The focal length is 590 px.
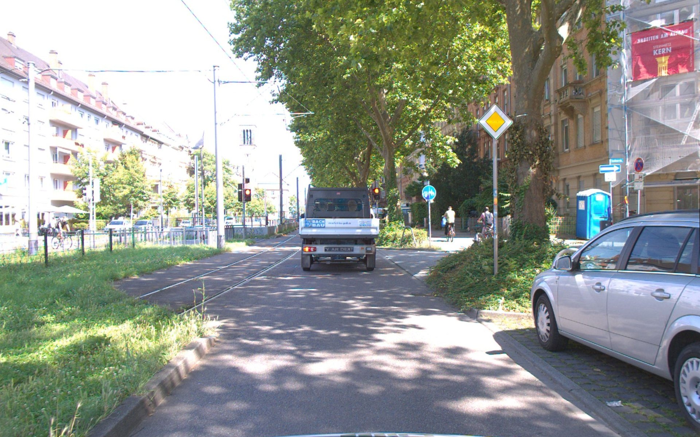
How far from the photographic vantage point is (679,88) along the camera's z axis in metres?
26.7

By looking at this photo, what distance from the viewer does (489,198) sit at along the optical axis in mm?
34723

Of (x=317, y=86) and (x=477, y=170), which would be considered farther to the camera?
(x=477, y=170)

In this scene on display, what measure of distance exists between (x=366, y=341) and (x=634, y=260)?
327 centimetres

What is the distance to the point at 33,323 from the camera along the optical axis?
26.3 ft

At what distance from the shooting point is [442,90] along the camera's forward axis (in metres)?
30.4

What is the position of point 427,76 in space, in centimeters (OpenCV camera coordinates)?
(177, -326, 1453)

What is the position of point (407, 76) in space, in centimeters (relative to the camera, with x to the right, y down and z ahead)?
(129, -326, 1454)

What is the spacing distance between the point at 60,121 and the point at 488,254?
67.3 meters

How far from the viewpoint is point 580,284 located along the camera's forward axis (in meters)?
5.89

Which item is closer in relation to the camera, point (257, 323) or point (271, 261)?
point (257, 323)

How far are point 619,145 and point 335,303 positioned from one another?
2160cm

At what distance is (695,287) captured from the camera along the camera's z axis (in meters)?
4.18

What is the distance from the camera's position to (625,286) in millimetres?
5003

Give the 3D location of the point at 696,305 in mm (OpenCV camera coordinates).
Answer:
(2394, 604, 4129)

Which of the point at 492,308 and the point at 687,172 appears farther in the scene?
the point at 687,172

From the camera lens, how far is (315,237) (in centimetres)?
1499

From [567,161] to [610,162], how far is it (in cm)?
1088

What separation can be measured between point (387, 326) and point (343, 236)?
7.02 metres

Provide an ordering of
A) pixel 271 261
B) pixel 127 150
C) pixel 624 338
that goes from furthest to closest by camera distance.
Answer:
1. pixel 127 150
2. pixel 271 261
3. pixel 624 338

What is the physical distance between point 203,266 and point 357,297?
27.4 ft

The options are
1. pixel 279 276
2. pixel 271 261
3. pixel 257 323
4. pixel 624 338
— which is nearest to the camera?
pixel 624 338

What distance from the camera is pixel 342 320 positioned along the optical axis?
8441 millimetres
